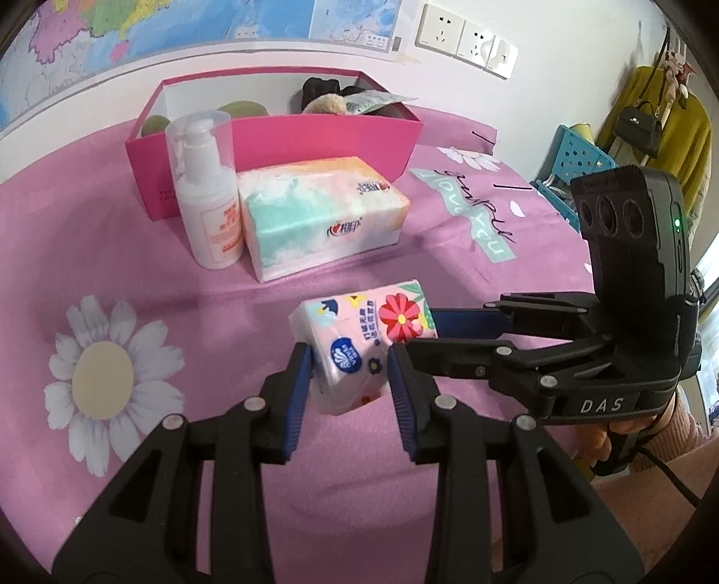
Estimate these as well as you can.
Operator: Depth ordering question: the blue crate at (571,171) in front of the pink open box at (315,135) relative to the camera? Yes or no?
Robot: No
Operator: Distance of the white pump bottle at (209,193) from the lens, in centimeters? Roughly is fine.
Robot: Roughly 15 cm
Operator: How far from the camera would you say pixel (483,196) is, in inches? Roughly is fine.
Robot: Roughly 14 in
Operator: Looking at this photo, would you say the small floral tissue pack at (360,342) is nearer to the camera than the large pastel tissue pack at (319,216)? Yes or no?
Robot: Yes
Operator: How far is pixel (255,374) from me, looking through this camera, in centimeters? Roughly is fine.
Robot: Roughly 16 cm
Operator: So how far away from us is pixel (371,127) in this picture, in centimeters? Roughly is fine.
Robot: Roughly 23 cm
